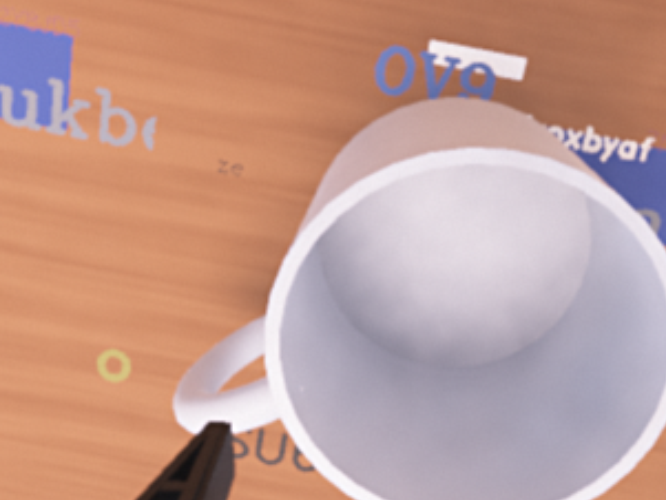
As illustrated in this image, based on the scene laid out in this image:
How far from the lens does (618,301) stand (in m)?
0.192

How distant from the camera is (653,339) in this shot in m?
0.164

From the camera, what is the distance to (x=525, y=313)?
0.231m

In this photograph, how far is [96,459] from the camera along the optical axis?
26.8 centimetres

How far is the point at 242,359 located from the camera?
0.217 m

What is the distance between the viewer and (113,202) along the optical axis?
9.32 inches

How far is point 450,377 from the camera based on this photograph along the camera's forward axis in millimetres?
233

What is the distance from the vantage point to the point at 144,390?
0.844 ft

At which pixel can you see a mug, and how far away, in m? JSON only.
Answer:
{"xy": [461, 326], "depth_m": 0.234}
